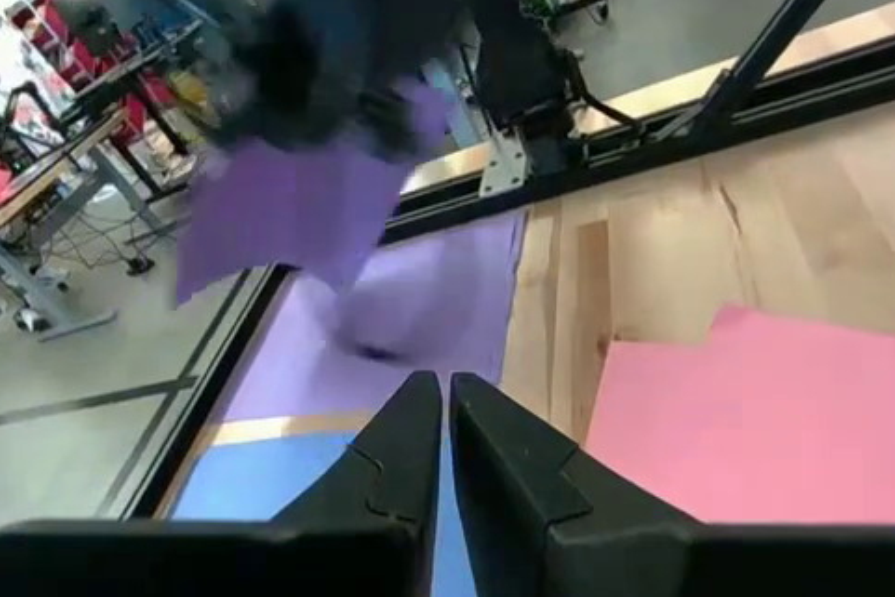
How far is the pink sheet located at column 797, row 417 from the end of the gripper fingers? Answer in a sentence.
It measures 32.1 centimetres.
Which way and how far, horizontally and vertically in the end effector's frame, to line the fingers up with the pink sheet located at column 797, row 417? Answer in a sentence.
The gripper should go 21.9 centimetres to the right and 12.5 centimetres down.
